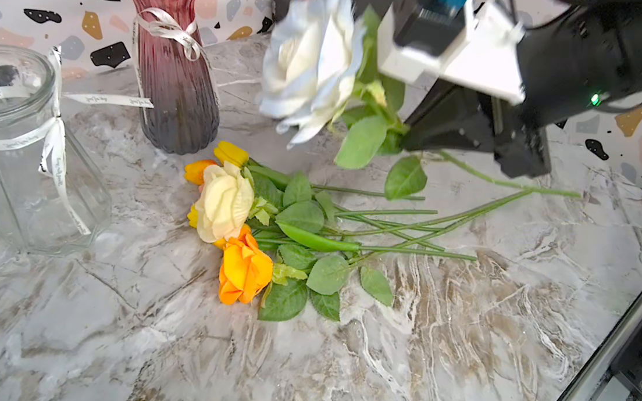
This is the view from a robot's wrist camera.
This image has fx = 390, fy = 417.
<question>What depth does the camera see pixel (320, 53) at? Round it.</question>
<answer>Somewhere near 23 centimetres.</answer>
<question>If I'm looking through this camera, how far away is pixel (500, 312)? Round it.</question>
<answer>The camera is 47 centimetres from pixel (500, 312).</answer>
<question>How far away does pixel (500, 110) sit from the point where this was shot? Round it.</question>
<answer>Pixel (500, 110) sits about 25 centimetres away.</answer>
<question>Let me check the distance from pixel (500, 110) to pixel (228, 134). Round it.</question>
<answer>They're about 41 centimetres apart.</answer>
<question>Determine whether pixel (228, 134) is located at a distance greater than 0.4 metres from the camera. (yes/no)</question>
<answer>yes</answer>
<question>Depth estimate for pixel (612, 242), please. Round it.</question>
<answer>Somewhere near 58 centimetres.</answer>
